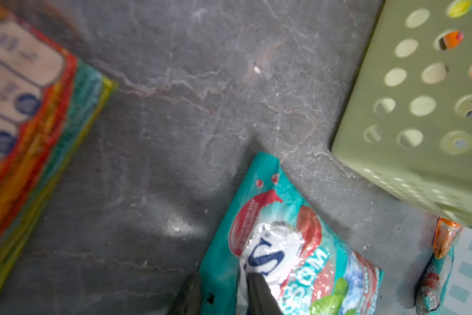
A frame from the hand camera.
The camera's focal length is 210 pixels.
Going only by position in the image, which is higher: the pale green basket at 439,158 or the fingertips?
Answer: the pale green basket at 439,158
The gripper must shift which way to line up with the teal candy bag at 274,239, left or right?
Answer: right
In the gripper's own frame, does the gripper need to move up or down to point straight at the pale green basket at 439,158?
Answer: up
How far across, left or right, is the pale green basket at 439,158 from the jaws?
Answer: right 9.2 cm
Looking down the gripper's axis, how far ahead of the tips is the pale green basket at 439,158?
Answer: 1.7 cm
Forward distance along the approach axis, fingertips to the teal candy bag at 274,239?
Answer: 0.7 cm
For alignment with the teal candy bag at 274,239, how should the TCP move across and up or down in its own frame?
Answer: right 2.4 cm; up 2.0 cm
